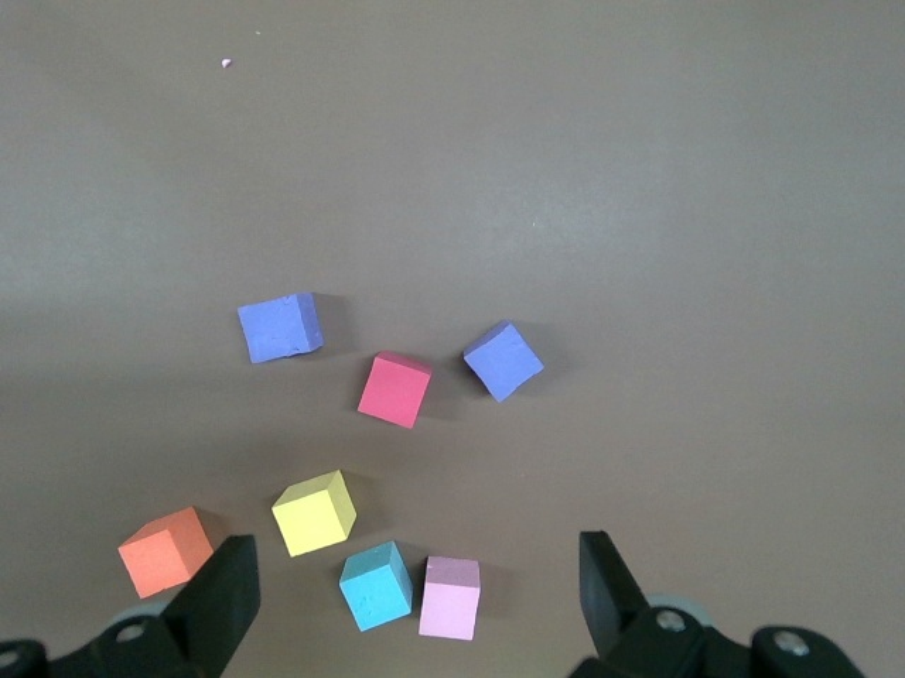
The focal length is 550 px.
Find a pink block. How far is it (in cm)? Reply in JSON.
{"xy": [398, 382], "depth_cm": 55.8}
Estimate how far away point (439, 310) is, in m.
0.607
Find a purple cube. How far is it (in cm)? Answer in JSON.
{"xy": [280, 328], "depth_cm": 55.4}
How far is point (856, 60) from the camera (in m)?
0.572
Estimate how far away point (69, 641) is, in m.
0.654
